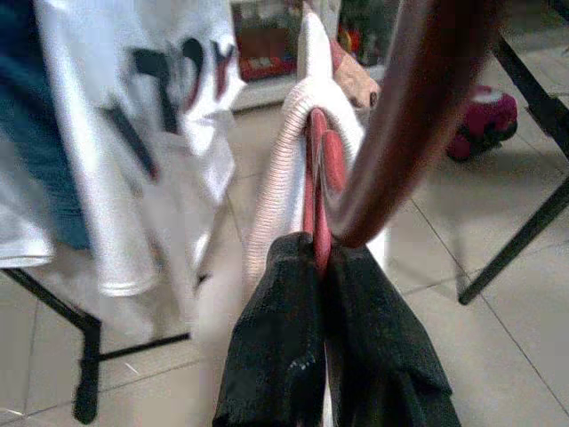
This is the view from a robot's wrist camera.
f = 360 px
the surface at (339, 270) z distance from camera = 7.1 centimetres
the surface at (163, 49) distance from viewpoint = 37.7 centimetres
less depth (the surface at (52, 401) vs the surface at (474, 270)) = the surface at (52, 401)
